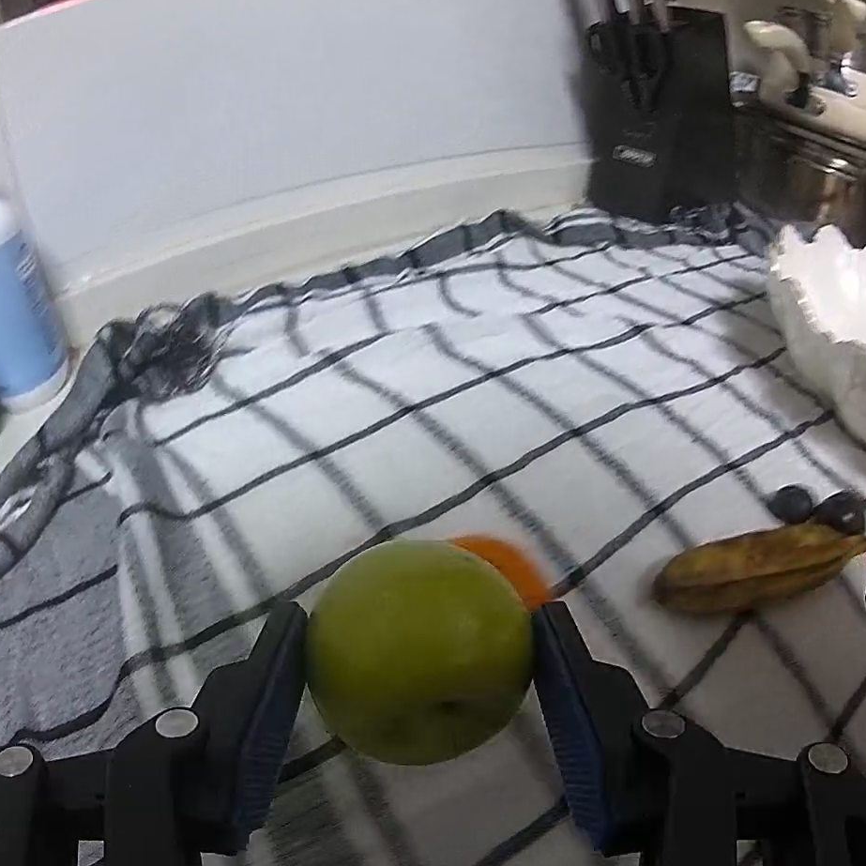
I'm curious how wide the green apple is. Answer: 1.7 inches
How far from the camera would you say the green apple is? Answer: 3.9 inches
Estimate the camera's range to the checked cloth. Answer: 11.7 inches
